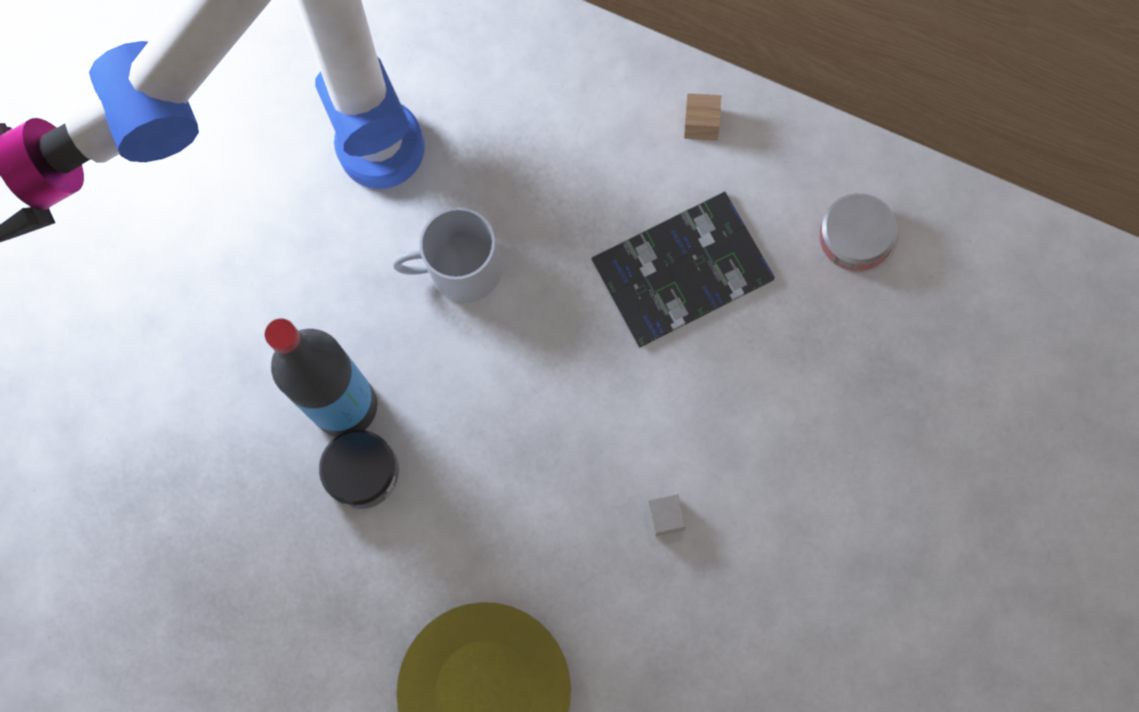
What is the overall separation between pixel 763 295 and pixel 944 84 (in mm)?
892

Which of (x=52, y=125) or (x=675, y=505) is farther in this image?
(x=675, y=505)

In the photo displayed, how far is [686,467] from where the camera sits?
5.299 feet

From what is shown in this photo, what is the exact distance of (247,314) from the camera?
1.688 metres

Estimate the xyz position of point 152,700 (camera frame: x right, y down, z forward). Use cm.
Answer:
(-45.4, 37.5, 157.9)

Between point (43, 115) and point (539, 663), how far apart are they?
897mm

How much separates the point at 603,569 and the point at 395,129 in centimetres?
53.6

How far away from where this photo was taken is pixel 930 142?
2345 millimetres

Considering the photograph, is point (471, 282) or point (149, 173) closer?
point (471, 282)

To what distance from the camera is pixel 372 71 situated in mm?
1506

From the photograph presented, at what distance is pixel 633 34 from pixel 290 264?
49.6cm

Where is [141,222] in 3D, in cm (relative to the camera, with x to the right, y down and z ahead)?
(-50.8, -15.8, 172.5)

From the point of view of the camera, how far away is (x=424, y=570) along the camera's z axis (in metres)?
1.601

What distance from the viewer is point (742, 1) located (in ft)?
7.965

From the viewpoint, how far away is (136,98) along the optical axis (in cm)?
134.3

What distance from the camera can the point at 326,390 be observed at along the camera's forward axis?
1.461 metres

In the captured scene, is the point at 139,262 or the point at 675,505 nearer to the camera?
the point at 675,505
